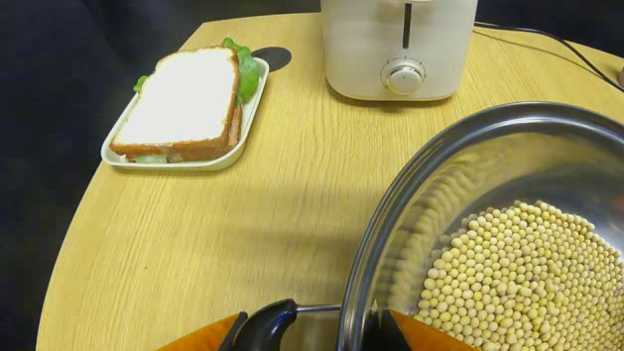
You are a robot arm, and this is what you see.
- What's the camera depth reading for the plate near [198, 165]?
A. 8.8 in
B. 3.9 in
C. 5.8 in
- A
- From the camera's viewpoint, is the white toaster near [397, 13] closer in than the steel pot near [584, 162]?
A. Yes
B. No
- B
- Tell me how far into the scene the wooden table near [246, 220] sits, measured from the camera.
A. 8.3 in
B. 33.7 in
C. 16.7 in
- A
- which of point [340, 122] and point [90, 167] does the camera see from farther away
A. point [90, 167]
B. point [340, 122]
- A
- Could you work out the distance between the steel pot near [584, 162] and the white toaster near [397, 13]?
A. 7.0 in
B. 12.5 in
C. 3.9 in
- A
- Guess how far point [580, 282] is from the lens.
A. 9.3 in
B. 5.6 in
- B
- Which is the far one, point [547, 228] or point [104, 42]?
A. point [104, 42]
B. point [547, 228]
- A
